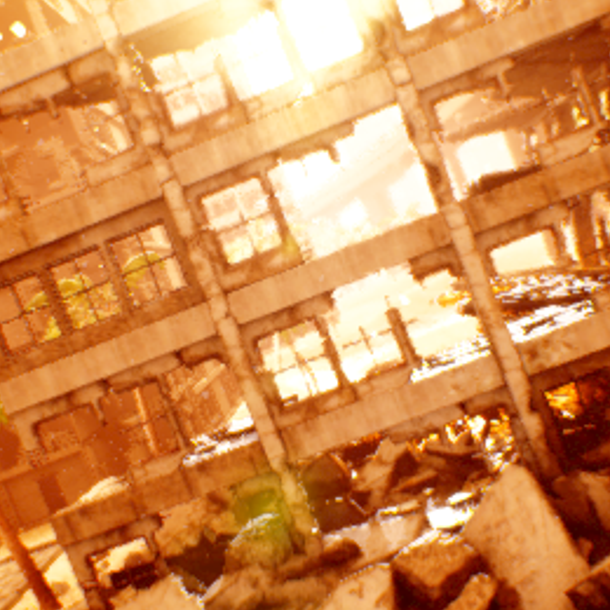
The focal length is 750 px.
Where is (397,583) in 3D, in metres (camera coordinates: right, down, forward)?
(1.61, 4.92, 13.36)

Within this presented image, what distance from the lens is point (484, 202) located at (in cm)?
1481

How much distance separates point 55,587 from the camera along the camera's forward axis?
24.5 m

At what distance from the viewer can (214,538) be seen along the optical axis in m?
19.5

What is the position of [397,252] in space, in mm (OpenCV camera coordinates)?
(1810, -1055, 14949)

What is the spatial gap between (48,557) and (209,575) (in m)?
13.5

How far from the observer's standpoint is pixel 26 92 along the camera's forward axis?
1520 cm

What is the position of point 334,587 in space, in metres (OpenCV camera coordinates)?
(0.51, 5.18, 13.82)

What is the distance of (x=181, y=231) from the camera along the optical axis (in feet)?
49.4

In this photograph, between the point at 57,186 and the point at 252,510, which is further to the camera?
the point at 57,186

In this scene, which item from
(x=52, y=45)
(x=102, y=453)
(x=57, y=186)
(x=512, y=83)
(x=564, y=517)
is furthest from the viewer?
(x=102, y=453)

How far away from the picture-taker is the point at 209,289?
49.7ft

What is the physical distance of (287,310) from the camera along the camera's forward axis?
15261 mm

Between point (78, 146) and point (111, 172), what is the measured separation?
1146 inches

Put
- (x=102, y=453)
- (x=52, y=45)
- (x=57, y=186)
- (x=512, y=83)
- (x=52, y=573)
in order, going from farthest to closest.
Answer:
(x=102, y=453) > (x=57, y=186) > (x=52, y=573) > (x=512, y=83) > (x=52, y=45)

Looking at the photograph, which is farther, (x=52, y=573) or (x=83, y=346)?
(x=52, y=573)

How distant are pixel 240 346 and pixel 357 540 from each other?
192 inches

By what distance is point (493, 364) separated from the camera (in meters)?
15.0

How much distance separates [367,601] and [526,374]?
535 cm

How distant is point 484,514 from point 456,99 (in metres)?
61.1

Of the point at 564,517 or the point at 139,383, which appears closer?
the point at 564,517

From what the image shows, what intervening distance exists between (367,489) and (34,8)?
118 ft

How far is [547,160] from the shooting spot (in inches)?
582
